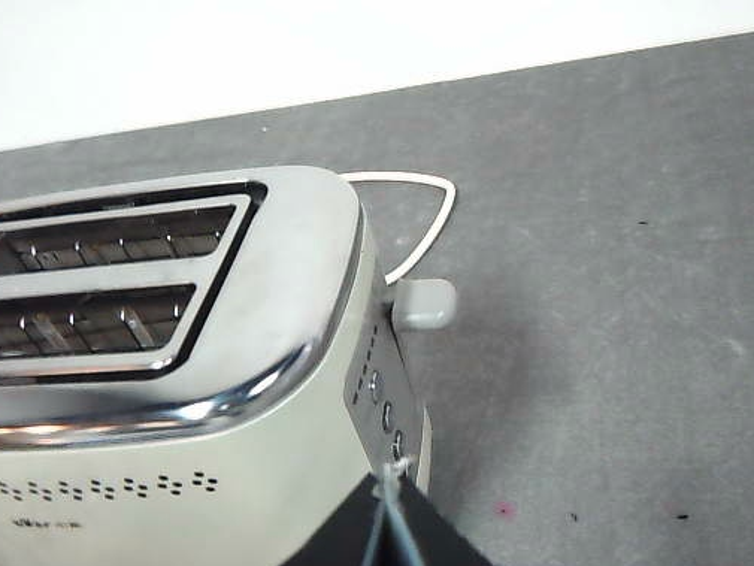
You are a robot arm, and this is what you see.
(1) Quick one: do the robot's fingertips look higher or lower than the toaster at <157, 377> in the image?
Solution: lower
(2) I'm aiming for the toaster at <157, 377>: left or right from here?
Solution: left
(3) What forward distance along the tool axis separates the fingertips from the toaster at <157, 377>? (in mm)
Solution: approximately 96 millimetres
